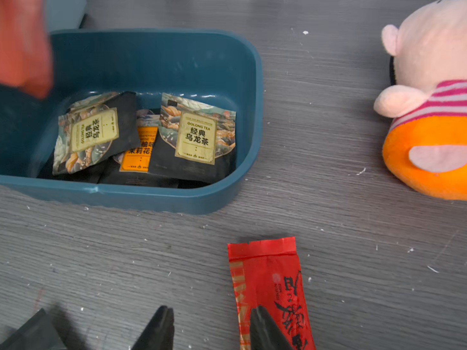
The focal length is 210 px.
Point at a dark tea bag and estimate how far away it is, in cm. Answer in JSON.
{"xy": [197, 137], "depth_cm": 20.1}
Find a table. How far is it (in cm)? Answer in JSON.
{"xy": [351, 232], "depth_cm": 18.0}
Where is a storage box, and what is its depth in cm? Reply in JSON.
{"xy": [186, 53], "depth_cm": 21.7}
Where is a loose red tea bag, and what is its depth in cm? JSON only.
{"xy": [271, 282], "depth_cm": 15.6}
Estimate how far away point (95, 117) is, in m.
0.213
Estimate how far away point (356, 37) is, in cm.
28.4
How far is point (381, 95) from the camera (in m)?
0.178
